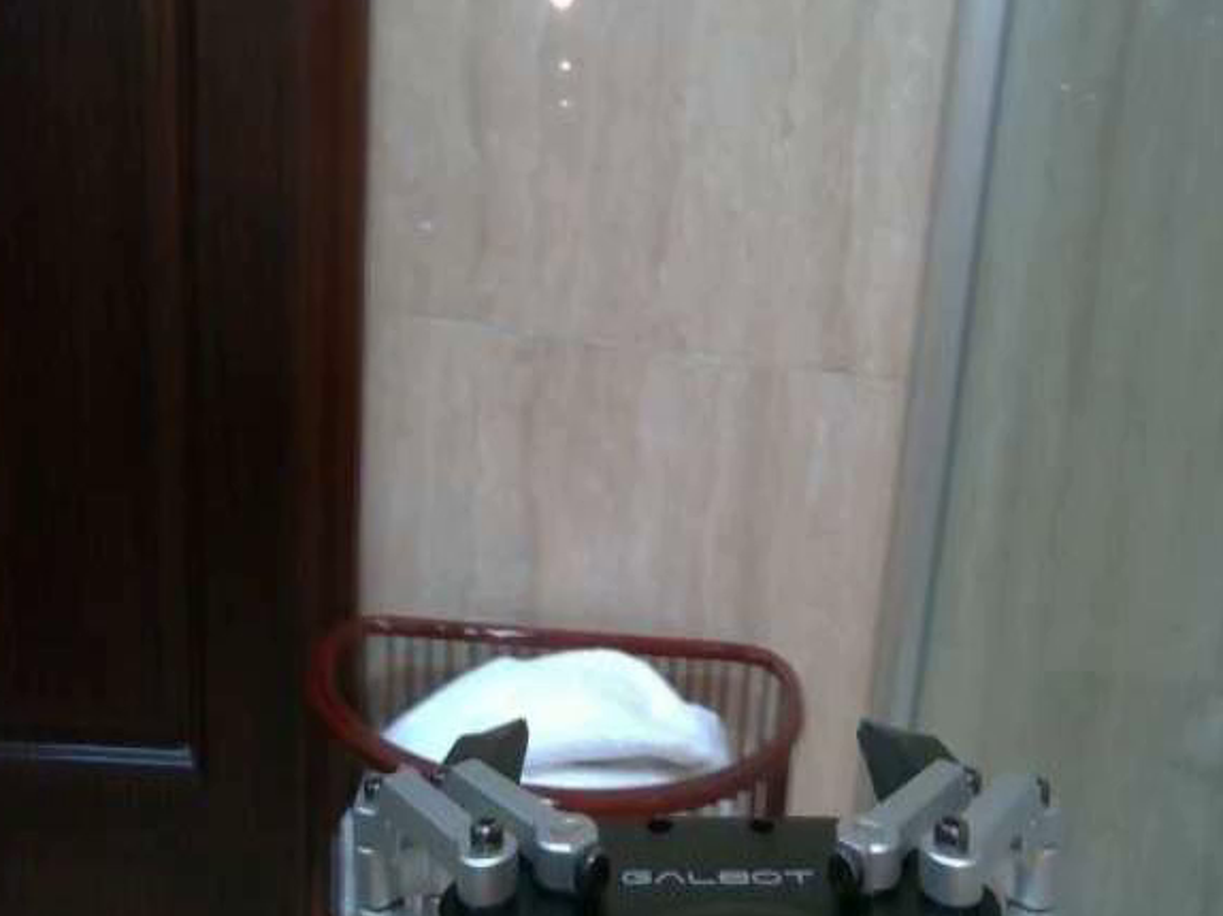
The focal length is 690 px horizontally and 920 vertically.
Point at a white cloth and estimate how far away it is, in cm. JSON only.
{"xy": [612, 725], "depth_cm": 48.6}
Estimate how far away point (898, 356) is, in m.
0.656
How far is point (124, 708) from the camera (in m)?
0.718
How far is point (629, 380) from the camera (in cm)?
62.9
